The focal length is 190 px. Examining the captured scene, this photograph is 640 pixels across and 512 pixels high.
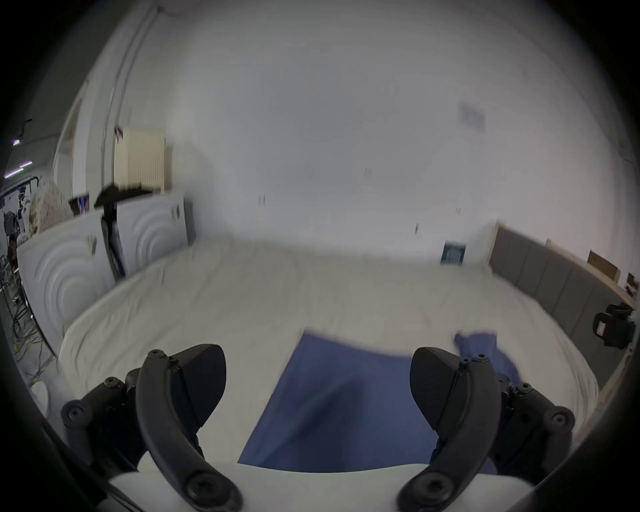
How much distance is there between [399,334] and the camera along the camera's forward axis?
484 millimetres

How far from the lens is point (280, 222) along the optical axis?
1178mm

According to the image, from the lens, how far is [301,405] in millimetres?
290

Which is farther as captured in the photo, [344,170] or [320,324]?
[344,170]

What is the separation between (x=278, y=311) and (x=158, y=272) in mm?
634

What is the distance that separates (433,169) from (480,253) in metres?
0.684

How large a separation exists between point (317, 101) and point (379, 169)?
552mm

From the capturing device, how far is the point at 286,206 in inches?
44.78

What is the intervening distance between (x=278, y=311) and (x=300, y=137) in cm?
96.5

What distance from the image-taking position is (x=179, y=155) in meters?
1.094

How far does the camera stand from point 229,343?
41.2cm

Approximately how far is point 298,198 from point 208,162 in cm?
73.6

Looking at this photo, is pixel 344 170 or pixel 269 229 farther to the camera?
pixel 269 229

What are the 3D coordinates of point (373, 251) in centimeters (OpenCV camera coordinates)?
(32.8, -3.7, 115.3)

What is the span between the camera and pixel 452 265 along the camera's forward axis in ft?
3.325

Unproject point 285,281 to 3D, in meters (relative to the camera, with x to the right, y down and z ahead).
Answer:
(-0.135, 0.094, 0.729)

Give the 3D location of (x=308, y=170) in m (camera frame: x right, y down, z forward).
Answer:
(-0.068, -0.507, 1.041)

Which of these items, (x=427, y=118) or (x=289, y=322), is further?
(x=427, y=118)

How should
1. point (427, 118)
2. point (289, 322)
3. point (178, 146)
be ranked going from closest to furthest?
point (289, 322) < point (427, 118) < point (178, 146)

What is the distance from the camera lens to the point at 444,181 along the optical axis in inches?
36.84

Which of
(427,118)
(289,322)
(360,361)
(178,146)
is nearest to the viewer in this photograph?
(360,361)

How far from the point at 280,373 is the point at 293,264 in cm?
57.9

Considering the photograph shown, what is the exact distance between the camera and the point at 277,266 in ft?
2.768
